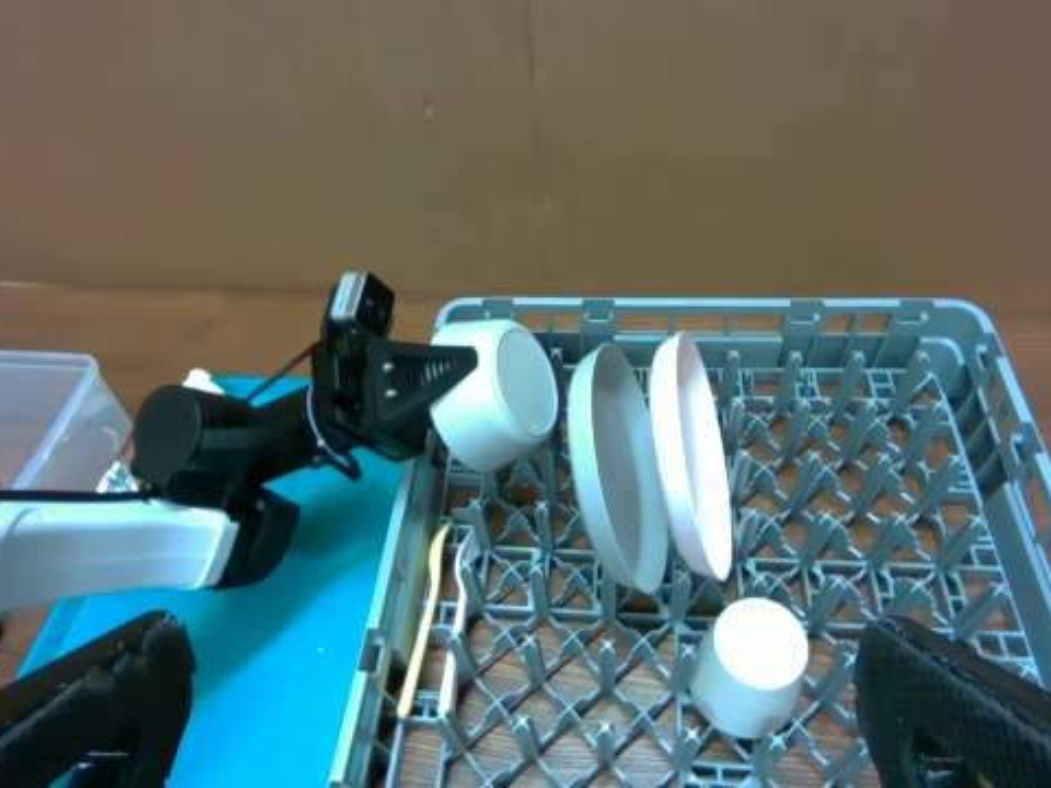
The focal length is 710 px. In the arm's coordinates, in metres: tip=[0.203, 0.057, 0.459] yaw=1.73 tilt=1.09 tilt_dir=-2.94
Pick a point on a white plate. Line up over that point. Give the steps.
White plate: at (611, 506)
Going straight down, the gripper lands: below the picture
Gap right in the picture ≈ 0.032 m
Gap up in the picture ≈ 0.210 m
Picture right, in the arm's axes = (cos(yaw), sin(yaw)) = (cos(1.73), sin(1.73)) = (-0.159, 0.987)
Picture up, in the arm's axes = (-sin(yaw), cos(yaw)) = (-0.987, -0.159)
Move = gap right × picture right + gap up × picture up = 0.032 × (-0.159, 0.987) + 0.210 × (-0.987, -0.159) = (-0.212, -0.002) m
Target = tip + move = (0.203, 0.057) + (-0.212, -0.002) = (-0.009, 0.055) m
Distance to move = √((-0.212)² + (-0.002)²) = 0.212 m
Already lined up (within 0.02 m)? 0.212 ≥ 0.02, so no
